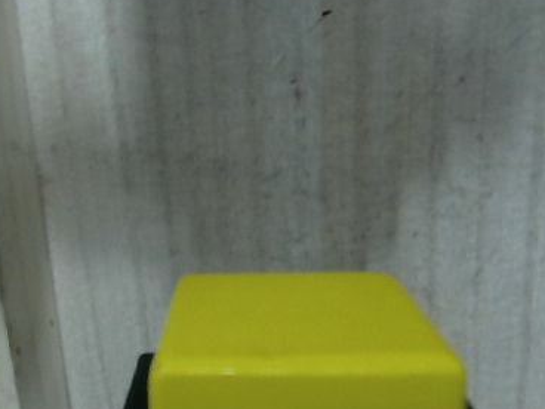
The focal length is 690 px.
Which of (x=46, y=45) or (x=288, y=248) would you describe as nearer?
(x=46, y=45)

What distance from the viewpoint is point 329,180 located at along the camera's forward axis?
183 mm

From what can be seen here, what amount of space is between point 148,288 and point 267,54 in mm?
72

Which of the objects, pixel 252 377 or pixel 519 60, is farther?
pixel 519 60

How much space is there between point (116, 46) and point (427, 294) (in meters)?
0.107

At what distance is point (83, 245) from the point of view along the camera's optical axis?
18.5 cm

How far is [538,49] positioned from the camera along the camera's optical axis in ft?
0.571

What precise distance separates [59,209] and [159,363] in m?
0.084

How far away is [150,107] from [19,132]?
32 mm

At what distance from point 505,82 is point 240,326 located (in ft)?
0.324

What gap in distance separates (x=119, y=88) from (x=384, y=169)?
0.234 ft

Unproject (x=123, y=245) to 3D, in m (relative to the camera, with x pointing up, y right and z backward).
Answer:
(-0.011, -0.040, -0.185)

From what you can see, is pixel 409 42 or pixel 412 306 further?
pixel 409 42

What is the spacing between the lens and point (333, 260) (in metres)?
0.191

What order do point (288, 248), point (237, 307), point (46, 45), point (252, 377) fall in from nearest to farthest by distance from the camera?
1. point (252, 377)
2. point (237, 307)
3. point (46, 45)
4. point (288, 248)

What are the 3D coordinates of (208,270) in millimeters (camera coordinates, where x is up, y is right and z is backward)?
(-18, -18, -190)

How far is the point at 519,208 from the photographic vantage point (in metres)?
0.189

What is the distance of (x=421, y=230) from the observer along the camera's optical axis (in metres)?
0.189

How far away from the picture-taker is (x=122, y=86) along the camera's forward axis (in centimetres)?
17.1

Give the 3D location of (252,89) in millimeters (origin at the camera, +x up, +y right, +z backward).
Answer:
(29, -5, -173)

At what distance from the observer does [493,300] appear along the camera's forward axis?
19.8 cm

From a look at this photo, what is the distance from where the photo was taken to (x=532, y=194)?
18.8 centimetres

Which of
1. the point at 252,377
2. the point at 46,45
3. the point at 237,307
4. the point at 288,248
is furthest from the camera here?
the point at 288,248
